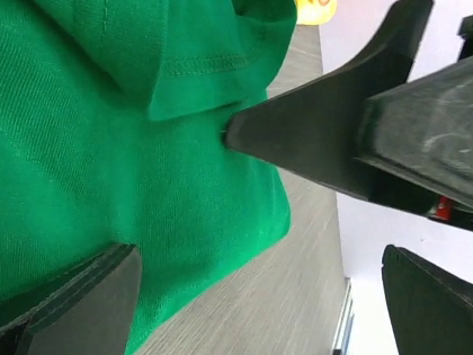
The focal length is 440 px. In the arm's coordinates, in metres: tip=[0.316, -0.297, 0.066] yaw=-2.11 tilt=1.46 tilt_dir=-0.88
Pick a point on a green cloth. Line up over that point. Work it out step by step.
Green cloth: pixel (85, 60)
Spot straight below the gripper: (174, 261)
Offset right in the image: about -0.056 m
Offset up in the image: about 0.047 m
Image right, in the arm's axes = (cos(yaw), sin(yaw)) = (cos(-2.11), sin(-2.11)) = (-0.513, -0.858)
Image up, in the arm's axes = (-sin(yaw), cos(yaw)) = (0.858, -0.513)
Move = offset right * image right + offset up * image up = -0.056 * (-0.513, -0.858) + 0.047 * (0.858, -0.513) = (0.069, 0.024) m
Goal = tip + move = (0.316, -0.297) + (0.069, 0.024) = (0.385, -0.273) m
Distance to move = sqrt(0.069^2 + 0.024^2) = 0.073 m
Lined up before the move (within 0.02 m)? 0.073 >= 0.02, so no
